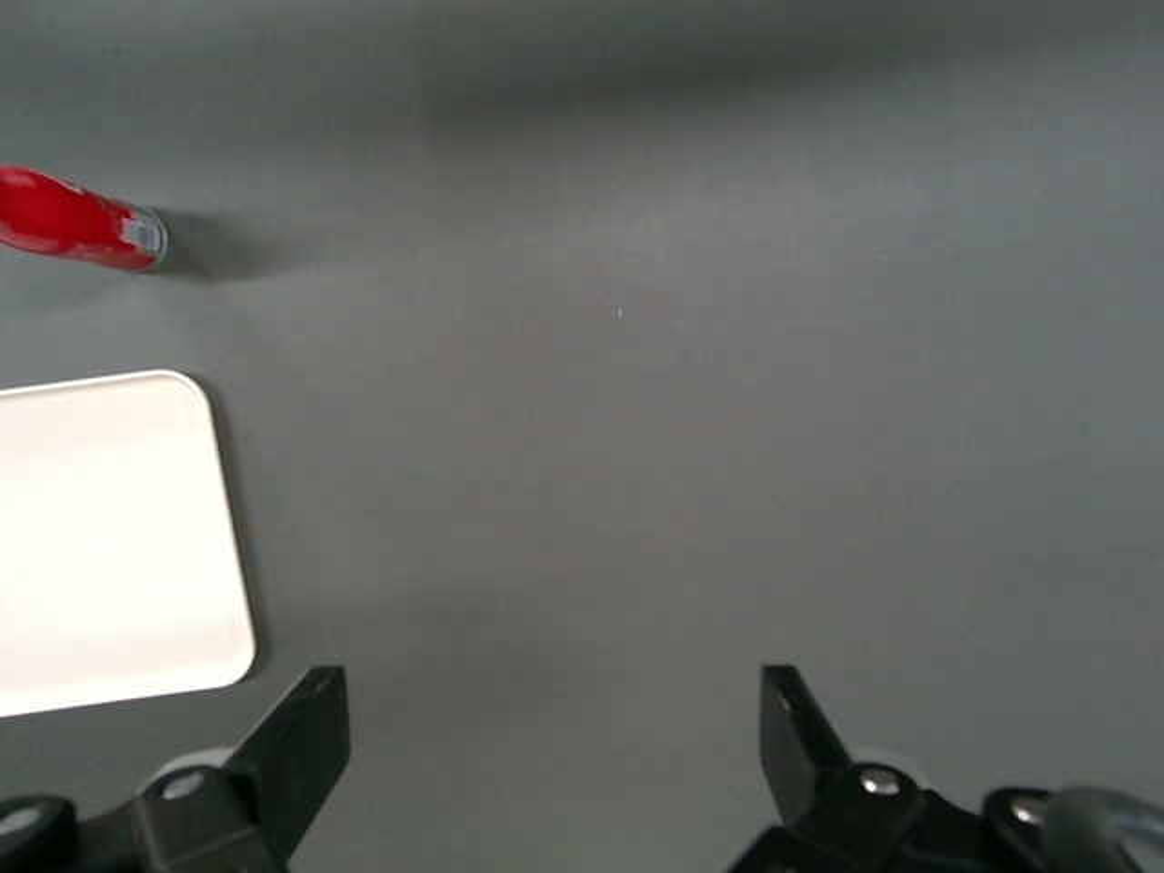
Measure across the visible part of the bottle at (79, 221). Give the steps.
Real size ~ 4.5 cm
Edge pixels: (71, 256), (87, 191)
Apparent size = sqrt((87 - 71)**2 + (256 - 191)**2) = 67 px
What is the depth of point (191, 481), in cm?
55.8
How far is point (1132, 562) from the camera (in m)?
0.57
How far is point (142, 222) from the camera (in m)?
0.52
